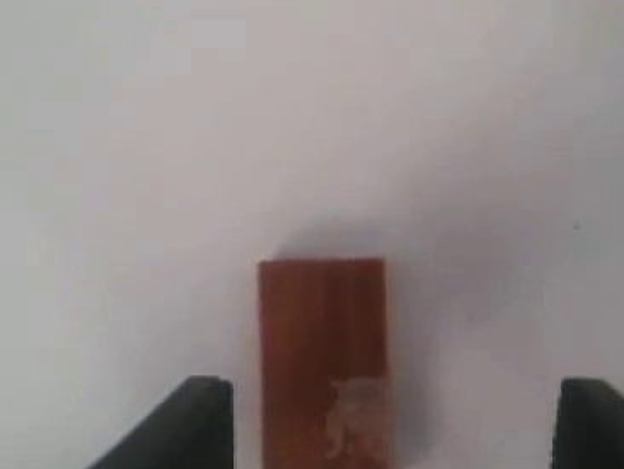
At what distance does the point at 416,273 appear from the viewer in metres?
0.14

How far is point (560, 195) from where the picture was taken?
134 mm

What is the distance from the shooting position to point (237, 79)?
14.0cm

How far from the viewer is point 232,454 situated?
4.72 inches

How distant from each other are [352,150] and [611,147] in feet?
0.14

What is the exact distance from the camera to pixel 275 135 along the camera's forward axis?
5.49 inches

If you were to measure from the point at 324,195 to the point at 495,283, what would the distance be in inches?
1.24

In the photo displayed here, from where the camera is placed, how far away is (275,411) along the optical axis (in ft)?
0.44

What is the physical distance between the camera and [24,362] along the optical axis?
0.477ft

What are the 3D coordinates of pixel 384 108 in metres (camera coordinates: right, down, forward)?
(0.012, -0.021, 0.137)

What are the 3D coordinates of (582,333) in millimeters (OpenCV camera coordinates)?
(44, 16, 134)

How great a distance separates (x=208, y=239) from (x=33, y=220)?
1.16 inches

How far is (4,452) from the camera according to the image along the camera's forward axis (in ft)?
0.48

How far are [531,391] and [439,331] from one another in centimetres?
1.8

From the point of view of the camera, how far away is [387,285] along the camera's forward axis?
138mm

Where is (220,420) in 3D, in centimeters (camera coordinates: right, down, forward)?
(-1.2, 2.4, 11.1)

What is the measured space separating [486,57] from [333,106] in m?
0.03

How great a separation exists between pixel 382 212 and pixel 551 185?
1.10 inches
